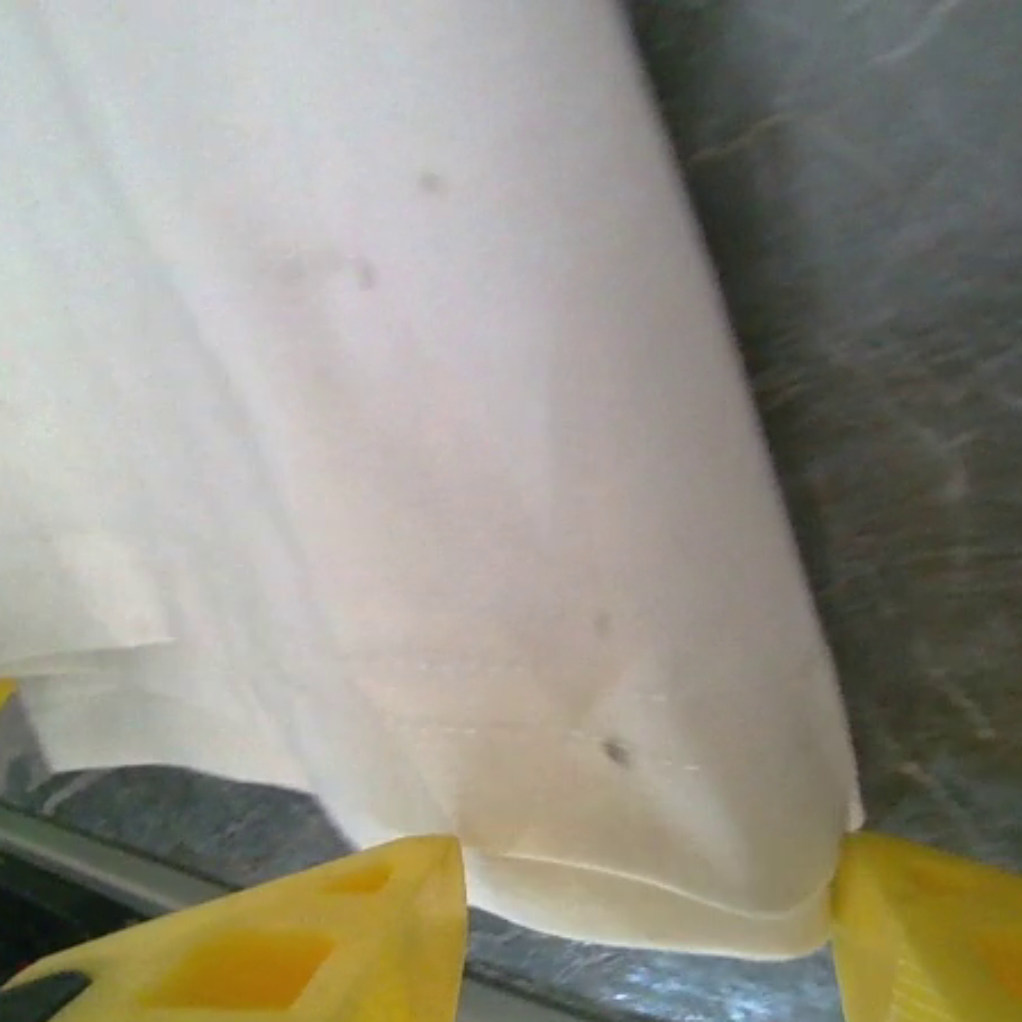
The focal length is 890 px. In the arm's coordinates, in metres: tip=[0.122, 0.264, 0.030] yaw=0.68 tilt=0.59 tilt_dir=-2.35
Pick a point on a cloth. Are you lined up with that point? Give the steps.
Cloth: pixel (344, 476)
Spot straight below the gripper: (647, 873)
Error right in the image ≈ -0.036 m
Error up in the image ≈ 0.037 m
Image right, in the arm's axes = (cos(yaw), sin(yaw)) = (cos(0.68), sin(0.68)) = (0.778, 0.629)
Image up, in the arm's axes = (-sin(yaw), cos(yaw)) = (-0.629, 0.778)
Move = error right * image right + error up * image up = -0.036 * (0.778, 0.629) + 0.037 * (-0.629, 0.778) = (-0.051, 0.006) m
Goal = tip + move = (0.122, 0.264) + (-0.051, 0.006) = (0.071, 0.270) m
Distance to move = sqrt((-0.051)^2 + 0.006^2) = 0.051 m
Lined up (within 0.02 m)? 0.051 >= 0.02, so no
